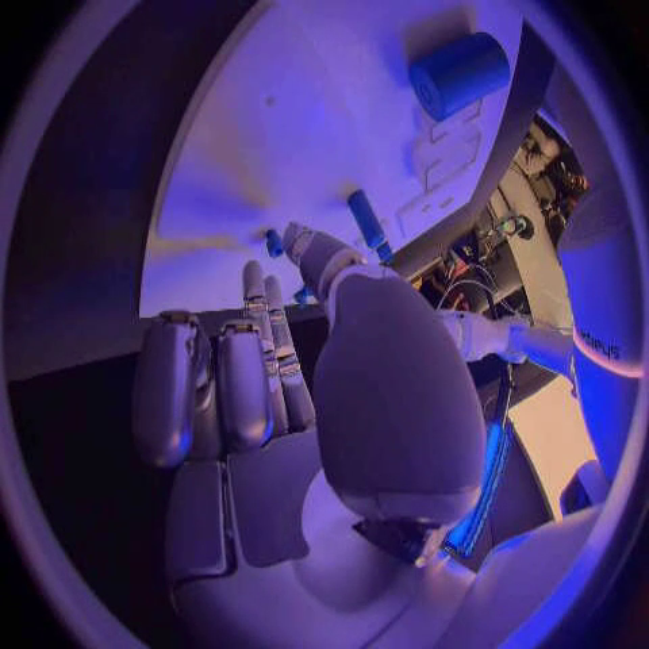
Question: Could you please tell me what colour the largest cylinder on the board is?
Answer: The largest cylinder is blue.

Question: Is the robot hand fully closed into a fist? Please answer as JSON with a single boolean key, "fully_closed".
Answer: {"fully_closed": false}

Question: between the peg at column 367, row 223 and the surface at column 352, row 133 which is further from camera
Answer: Farther: the peg at column 367, row 223

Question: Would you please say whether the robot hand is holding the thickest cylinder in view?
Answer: No, it isn't.

